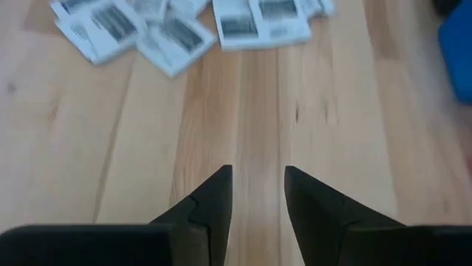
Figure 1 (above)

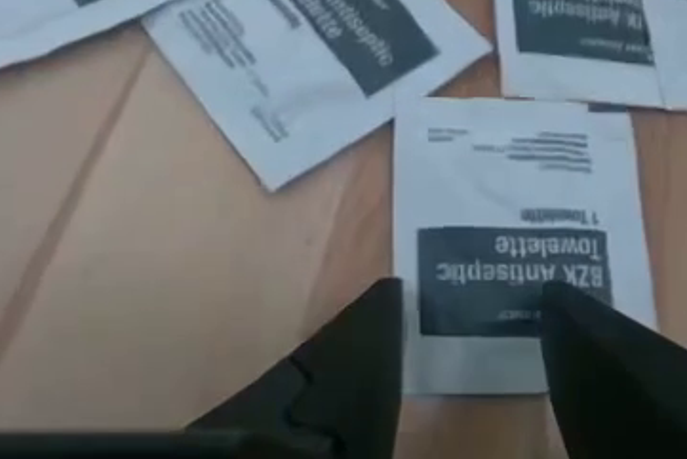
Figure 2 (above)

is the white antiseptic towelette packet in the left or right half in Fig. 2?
Right.

